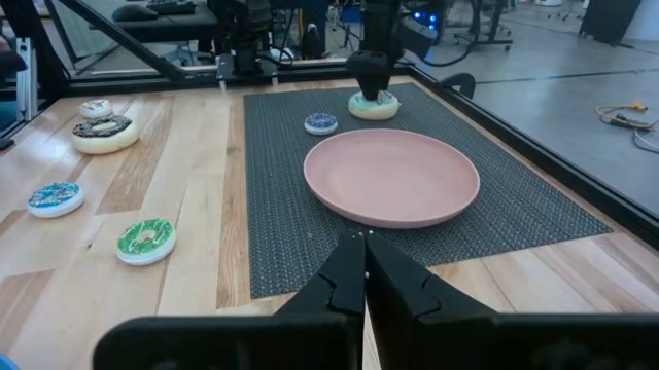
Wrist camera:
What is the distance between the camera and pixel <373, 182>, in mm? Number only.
392

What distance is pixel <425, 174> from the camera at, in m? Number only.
0.406

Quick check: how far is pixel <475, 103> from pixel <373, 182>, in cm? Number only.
30.9

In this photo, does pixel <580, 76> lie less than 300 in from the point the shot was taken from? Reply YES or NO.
YES.

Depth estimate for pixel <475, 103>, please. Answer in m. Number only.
0.580

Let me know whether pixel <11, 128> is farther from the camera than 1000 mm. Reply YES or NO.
NO.

